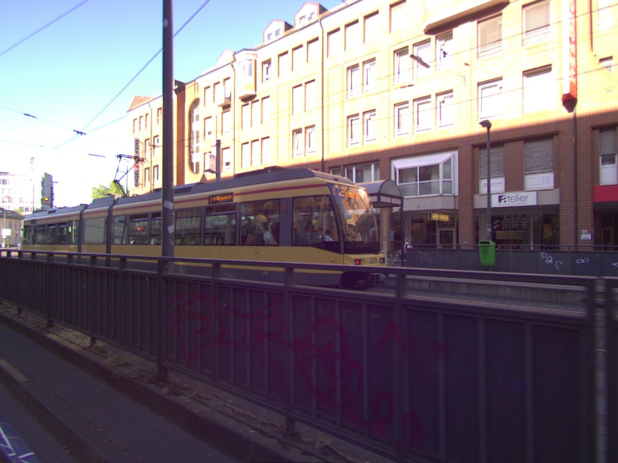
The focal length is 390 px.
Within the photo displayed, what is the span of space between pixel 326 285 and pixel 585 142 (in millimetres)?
15445

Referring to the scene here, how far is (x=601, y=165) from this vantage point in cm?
1765

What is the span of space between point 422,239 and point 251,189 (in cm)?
2112

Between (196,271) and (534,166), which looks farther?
(534,166)

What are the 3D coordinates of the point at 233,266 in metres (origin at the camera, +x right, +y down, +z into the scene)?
(-2.24, 0.99, 11.32)

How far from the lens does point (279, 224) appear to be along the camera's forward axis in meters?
10.2

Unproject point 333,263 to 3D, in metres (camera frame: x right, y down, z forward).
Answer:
(0.59, 0.76, 9.40)

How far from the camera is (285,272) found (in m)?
10.0

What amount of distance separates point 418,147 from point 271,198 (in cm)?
1486

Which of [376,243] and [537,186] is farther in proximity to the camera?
[537,186]

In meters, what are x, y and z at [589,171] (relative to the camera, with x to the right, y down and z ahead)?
(12.54, -2.63, 17.55)

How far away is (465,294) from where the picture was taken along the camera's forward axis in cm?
988

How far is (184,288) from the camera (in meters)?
11.5

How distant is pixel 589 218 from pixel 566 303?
11579 mm

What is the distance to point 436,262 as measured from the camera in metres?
12.7

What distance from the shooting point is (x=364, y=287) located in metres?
9.89

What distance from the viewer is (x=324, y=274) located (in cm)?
942

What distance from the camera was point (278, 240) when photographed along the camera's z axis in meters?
11.1

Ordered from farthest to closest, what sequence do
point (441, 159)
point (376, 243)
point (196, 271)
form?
point (441, 159) → point (196, 271) → point (376, 243)

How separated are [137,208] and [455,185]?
16260 mm

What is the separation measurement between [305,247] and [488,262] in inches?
217

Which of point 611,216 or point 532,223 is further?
point 611,216

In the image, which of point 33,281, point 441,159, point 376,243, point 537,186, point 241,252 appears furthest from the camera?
point 441,159
